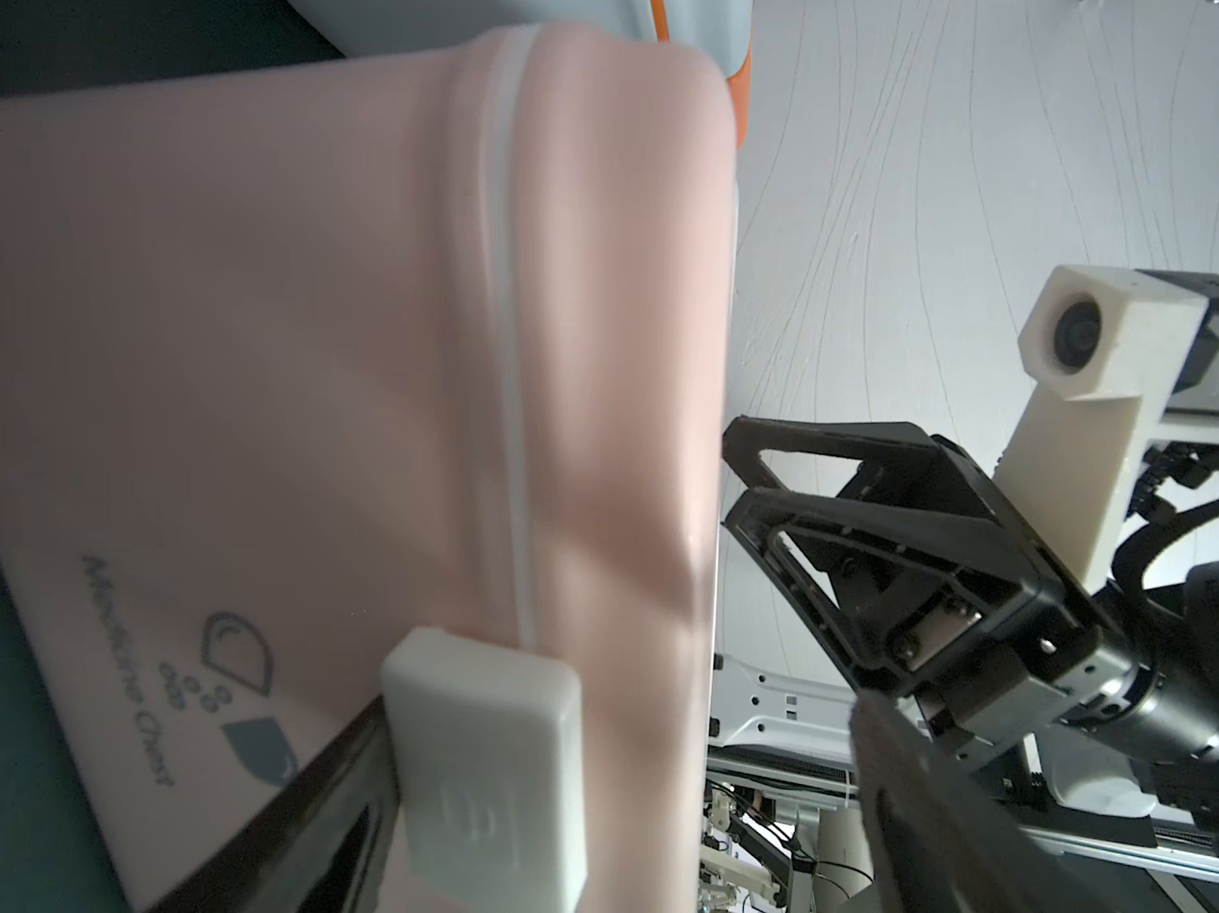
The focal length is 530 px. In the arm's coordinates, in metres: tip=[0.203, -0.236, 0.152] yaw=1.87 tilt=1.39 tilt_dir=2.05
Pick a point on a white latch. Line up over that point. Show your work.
White latch: at (484, 754)
Going straight down, the gripper lands at: (243, 668)
Error right in the image ≈ -0.016 m, ignoring height (the point only appears right of the landing spot because of the viewpoint)
Error up in the image ≈ 0.007 m, ignoring height (the point only appears below the landing spot because of the viewpoint)
Image right, in the arm's axes = (cos(yaw), sin(yaw)) = (cos(1.87), sin(1.87)) = (-0.295, 0.956)
Image up, in the arm's axes = (-sin(yaw), cos(yaw)) = (-0.956, -0.295)
Move = error right * image right + error up * image up = -0.016 * (-0.295, 0.956) + 0.007 * (-0.956, -0.295) = (-0.002, -0.017) m
Target = tip + move = (0.203, -0.236) + (-0.002, -0.017) = (0.201, -0.253) m
Length of the move = sqrt((-0.002)^2 + (-0.017)^2) = 0.017 m
Lined up before moving (within 0.02 m)? 0.017 < 0.02, so yes
